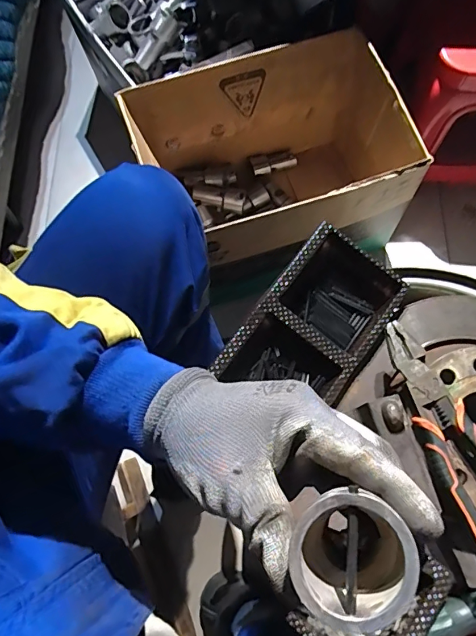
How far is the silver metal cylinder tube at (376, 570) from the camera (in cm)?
18.9
